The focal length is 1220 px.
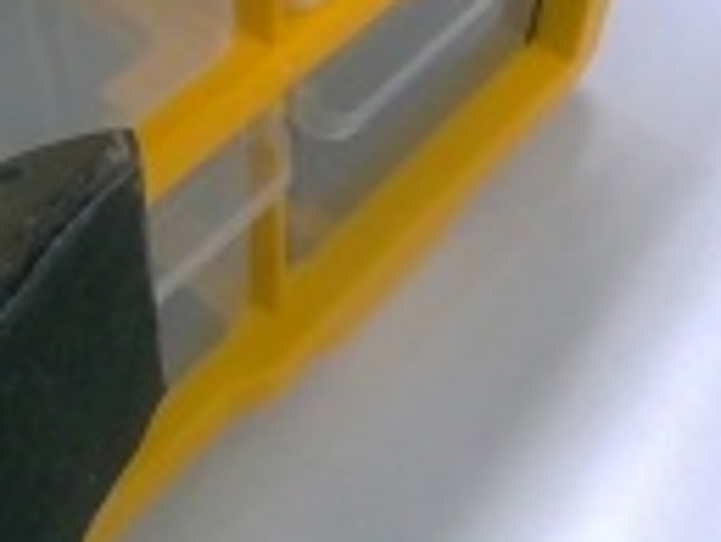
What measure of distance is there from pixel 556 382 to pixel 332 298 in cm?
6.6

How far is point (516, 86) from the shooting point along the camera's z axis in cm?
35.1

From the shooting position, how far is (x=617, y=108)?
0.376 m

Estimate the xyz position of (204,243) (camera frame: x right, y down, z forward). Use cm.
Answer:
(-2.8, -0.6, 23.1)

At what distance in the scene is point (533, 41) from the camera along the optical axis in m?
0.359

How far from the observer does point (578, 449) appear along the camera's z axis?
0.316m

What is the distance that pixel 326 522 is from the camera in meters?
0.303

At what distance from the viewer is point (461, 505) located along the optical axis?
1.009ft

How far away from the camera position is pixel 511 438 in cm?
31.8

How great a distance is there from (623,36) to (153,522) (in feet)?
0.698

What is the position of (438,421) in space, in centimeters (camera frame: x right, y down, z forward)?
(2.1, 3.8, 31.9)

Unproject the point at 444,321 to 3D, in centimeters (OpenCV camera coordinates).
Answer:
(2.4, 1.3, 33.4)

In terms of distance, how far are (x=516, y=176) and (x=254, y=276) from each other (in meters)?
0.103

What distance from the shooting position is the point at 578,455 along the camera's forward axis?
1.037 ft

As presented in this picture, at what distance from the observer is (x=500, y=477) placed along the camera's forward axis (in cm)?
31.1
